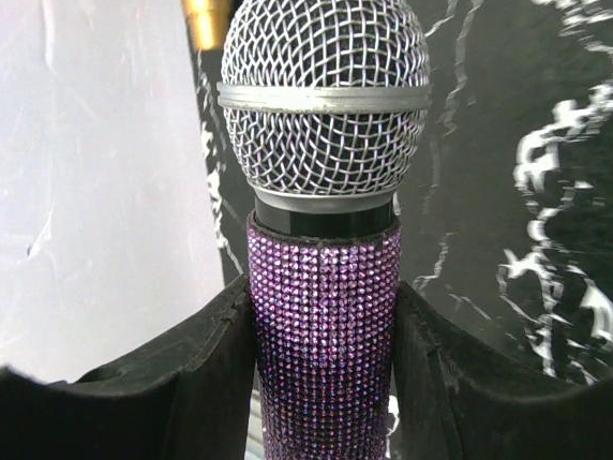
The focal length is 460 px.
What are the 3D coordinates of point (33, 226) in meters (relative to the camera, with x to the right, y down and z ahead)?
(-0.178, -0.002, 0.312)

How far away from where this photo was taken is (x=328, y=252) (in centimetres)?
10.6

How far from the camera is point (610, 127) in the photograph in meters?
0.177

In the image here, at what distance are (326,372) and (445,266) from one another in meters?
0.148

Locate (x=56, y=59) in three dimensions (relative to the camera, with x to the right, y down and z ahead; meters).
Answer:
(-0.164, -0.112, 0.311)

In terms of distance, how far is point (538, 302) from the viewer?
21.5cm

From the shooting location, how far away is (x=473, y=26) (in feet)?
0.667

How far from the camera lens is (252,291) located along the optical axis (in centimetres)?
12.4

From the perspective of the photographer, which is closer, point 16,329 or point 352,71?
point 352,71

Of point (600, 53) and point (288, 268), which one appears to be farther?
point (600, 53)

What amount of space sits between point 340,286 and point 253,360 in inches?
1.46

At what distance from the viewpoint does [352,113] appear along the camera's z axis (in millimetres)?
92

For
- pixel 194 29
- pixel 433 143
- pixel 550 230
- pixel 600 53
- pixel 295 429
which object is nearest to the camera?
pixel 295 429

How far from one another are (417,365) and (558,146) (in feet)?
0.462

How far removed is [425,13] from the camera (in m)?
0.216

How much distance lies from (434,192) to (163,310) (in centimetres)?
25.0

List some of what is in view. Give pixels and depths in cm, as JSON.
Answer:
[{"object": "purple microphone", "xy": [324, 292], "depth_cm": 10.9}]

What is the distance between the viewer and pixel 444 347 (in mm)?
87
